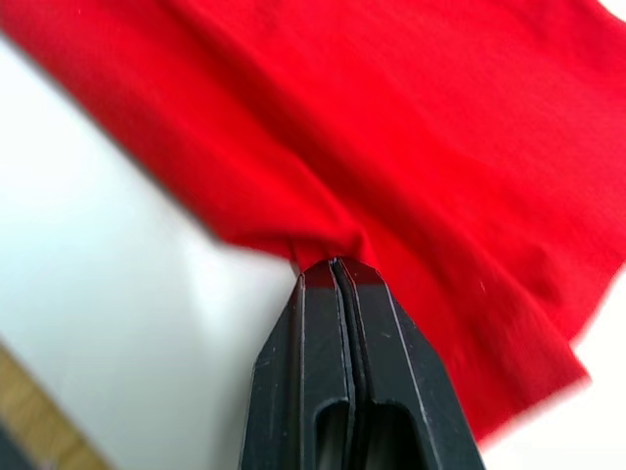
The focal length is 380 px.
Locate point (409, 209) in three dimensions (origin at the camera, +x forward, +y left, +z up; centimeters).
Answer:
(10.0, -2.5, 0.6)

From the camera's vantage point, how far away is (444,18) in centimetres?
15.6

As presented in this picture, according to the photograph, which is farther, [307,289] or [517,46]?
[517,46]

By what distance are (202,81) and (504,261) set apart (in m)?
0.098

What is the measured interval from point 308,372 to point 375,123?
81 millimetres

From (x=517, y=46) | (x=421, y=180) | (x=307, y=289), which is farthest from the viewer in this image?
(x=517, y=46)

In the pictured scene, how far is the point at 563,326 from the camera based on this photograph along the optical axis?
0.095m

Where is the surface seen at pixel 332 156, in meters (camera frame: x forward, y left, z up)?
(0.104, -0.005, 0.020)

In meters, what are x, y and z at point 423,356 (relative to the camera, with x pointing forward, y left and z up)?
(0.063, -0.018, -0.020)

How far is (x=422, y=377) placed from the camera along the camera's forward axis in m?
0.059

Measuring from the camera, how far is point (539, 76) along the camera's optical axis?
6.00 inches

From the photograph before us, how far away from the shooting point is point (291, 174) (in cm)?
10.1

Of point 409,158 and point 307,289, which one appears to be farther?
point 409,158

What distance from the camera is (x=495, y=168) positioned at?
0.120 meters

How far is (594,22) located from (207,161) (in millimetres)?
189

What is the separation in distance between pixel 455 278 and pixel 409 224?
0.017 meters

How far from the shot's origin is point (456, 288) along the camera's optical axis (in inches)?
3.69

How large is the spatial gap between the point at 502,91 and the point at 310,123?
0.082m

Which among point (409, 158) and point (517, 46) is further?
point (517, 46)

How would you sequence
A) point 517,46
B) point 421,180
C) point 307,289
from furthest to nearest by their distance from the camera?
point 517,46 > point 421,180 > point 307,289

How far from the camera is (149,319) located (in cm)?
9.0

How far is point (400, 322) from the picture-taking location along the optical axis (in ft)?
0.223

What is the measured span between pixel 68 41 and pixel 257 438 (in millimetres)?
119
